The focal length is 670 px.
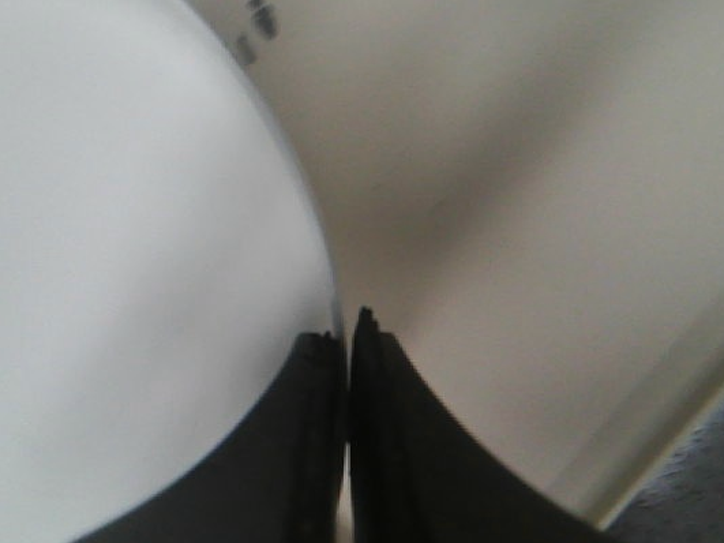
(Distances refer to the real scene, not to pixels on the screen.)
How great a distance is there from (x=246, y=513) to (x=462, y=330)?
0.178 m

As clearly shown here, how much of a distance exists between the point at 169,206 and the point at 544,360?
13.7 cm

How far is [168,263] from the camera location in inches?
6.32

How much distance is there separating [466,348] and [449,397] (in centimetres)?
1.8

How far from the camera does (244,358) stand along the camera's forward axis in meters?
0.158

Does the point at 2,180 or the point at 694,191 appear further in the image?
the point at 694,191

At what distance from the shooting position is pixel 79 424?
173 mm

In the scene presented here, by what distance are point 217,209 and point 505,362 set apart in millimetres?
124

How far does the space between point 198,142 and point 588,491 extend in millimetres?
167

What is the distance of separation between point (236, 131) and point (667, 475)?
0.173 meters

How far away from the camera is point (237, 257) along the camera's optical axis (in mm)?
154

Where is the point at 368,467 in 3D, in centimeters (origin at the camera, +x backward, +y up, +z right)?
(-9.4, -2.7, 0.1)

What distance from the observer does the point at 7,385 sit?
0.178 m

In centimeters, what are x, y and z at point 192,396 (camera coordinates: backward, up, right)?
(-16.4, -3.0, -4.1)

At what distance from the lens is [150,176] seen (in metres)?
0.157

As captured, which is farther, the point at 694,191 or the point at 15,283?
the point at 694,191

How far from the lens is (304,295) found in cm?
15.0

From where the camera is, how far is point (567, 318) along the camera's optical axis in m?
0.229

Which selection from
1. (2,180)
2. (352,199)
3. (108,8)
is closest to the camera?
(108,8)

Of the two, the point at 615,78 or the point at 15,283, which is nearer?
the point at 15,283

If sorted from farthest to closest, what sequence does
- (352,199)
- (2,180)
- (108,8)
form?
1. (352,199)
2. (2,180)
3. (108,8)

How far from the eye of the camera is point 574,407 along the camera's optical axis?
0.228m

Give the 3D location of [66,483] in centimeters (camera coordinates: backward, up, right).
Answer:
(-17.5, -5.4, -7.6)
